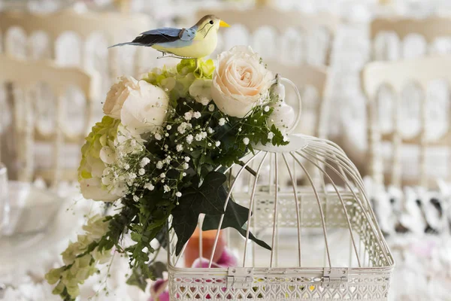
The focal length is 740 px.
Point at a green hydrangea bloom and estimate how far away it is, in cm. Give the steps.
Pixel: (98, 160)
Edges: (92, 199), (104, 116)
Size in the image = sqrt((104 - 92)^2 + (199 - 116)^2) = 84 px
Actual size ≈ 8.1 cm
Depth = focal length * actual size / size in the image = 740 * 8.1 / 84 = 71.4 cm
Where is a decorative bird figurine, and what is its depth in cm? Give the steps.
Pixel: (183, 39)
Edges: (114, 45), (228, 25)
Size in the image = sqrt((228 - 114)^2 + (45 - 25)^2) = 116 px
Actual size ≈ 11.0 cm
Depth = focal length * actual size / size in the image = 740 * 11.0 / 116 = 70.2 cm
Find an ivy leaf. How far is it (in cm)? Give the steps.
Pixel: (198, 205)
Edges: (175, 252), (222, 173)
Size in the image = sqrt((222 - 175)^2 + (252 - 173)^2) = 92 px
Actual size ≈ 8.6 cm
Depth = focal length * actual size / size in the image = 740 * 8.6 / 92 = 69.2 cm
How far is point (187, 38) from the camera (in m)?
0.698
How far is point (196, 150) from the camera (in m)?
0.694
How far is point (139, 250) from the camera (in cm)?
68.7
